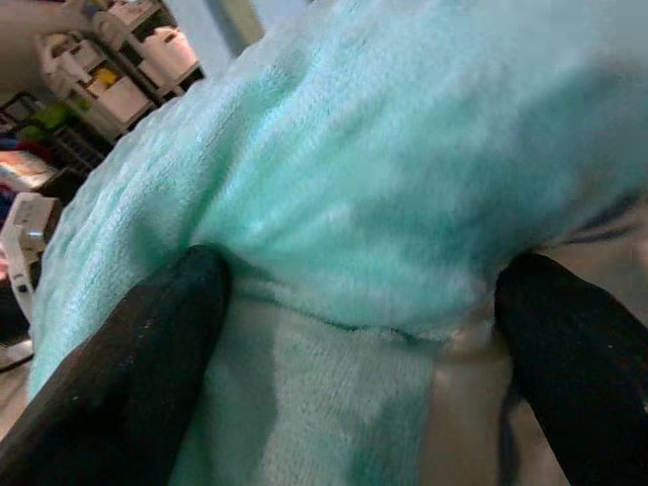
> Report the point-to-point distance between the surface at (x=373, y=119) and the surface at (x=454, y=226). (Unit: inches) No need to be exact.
1
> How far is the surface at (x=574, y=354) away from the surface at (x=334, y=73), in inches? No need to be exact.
3
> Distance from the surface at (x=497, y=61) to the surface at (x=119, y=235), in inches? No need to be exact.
3
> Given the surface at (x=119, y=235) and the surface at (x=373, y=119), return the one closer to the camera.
surface at (x=373, y=119)
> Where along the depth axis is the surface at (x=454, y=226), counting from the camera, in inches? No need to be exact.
3
